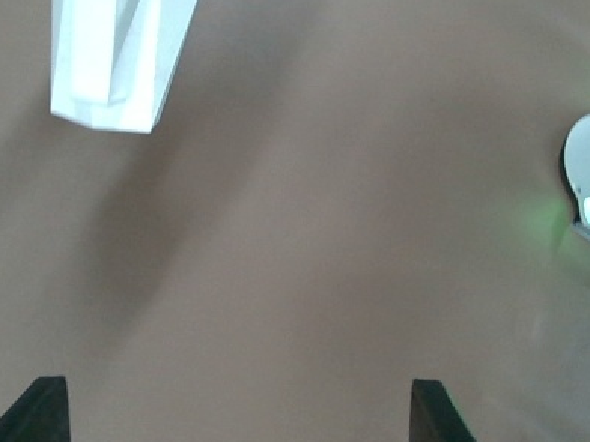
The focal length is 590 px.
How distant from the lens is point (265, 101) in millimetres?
662

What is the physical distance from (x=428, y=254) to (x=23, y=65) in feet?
1.63

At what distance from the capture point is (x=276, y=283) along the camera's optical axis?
2.096ft

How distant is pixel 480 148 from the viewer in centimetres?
72.2

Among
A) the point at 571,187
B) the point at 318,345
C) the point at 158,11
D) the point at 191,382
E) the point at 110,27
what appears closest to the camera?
the point at 110,27

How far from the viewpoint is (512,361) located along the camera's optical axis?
69.6 cm

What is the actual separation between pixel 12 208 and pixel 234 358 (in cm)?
27.5

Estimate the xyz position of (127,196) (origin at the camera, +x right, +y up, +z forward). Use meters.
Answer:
(-0.178, 0.027, 0.612)

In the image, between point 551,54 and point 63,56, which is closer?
point 63,56

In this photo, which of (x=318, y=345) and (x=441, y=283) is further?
(x=441, y=283)

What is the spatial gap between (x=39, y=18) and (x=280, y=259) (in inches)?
14.63

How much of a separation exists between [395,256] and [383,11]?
0.30 meters

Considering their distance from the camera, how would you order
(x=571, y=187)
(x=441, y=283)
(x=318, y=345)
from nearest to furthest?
(x=318, y=345), (x=441, y=283), (x=571, y=187)

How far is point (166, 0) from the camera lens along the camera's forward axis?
1.035 feet

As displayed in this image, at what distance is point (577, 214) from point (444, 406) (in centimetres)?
69.1

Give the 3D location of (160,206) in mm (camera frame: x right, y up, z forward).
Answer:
(-144, 16, 619)

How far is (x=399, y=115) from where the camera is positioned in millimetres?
699

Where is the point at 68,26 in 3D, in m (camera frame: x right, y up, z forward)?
(-0.119, 0.102, 0.296)

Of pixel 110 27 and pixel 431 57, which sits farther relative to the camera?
pixel 431 57

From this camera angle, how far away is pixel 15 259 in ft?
1.89

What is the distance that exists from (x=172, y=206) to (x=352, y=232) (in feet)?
0.67

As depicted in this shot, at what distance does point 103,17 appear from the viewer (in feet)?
0.95

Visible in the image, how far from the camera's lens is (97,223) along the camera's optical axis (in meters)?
0.60
